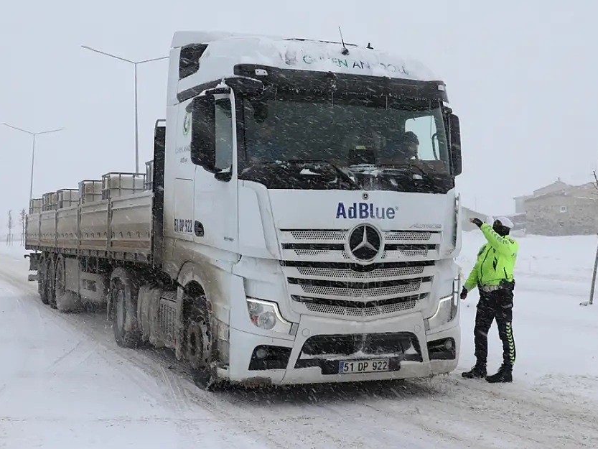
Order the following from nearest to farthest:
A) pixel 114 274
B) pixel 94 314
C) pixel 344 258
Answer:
1. pixel 344 258
2. pixel 114 274
3. pixel 94 314

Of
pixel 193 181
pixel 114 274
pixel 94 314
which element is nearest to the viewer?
pixel 193 181

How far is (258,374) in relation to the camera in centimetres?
658

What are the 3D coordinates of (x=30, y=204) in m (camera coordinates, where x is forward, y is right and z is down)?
(19.92, -7.33, -0.55)

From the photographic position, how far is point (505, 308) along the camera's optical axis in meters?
7.84

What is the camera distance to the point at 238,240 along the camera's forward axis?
656 centimetres

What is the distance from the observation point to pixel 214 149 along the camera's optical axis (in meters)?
6.83

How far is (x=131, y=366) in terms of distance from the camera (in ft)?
29.2

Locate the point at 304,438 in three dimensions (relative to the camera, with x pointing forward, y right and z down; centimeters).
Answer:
(573, 4, 167)

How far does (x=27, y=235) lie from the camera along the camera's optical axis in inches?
725

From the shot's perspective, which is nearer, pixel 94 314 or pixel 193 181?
pixel 193 181

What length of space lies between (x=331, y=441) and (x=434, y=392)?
2.06 metres

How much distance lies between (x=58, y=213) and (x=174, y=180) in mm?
7159

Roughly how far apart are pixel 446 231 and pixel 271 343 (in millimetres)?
2008

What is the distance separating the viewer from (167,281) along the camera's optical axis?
876cm

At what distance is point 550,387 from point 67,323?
8755 mm

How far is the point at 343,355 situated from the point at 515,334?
510 cm

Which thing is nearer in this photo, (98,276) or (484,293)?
(484,293)

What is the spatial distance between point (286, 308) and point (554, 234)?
184 ft

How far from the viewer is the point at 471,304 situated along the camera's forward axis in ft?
47.7

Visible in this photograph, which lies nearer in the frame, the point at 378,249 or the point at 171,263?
the point at 378,249

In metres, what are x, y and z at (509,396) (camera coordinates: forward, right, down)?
(7.05, 2.02, 1.66)

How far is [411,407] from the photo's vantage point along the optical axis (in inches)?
265
